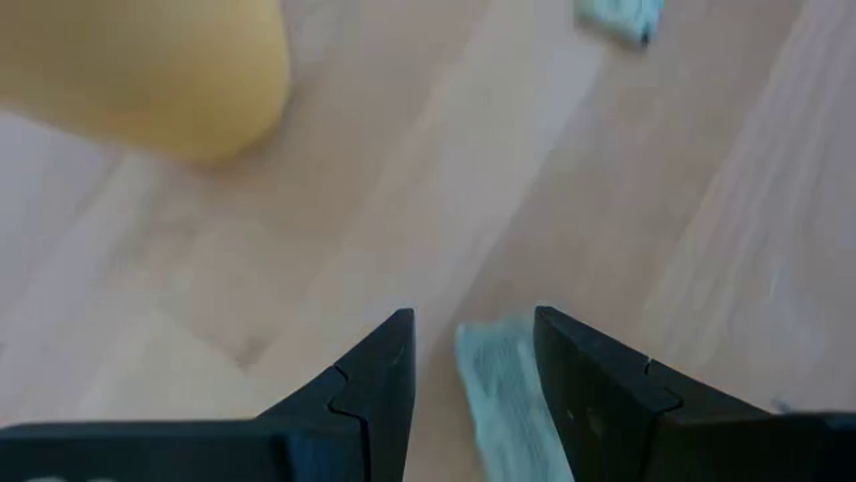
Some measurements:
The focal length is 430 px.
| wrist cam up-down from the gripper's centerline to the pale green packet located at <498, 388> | 2.6 centimeters down. |
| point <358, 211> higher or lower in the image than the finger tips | Higher. |
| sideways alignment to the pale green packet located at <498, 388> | 0.9 centimeters right. |
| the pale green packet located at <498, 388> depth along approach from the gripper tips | 0.7 centimeters. |
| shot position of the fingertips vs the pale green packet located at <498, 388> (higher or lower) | Higher. |
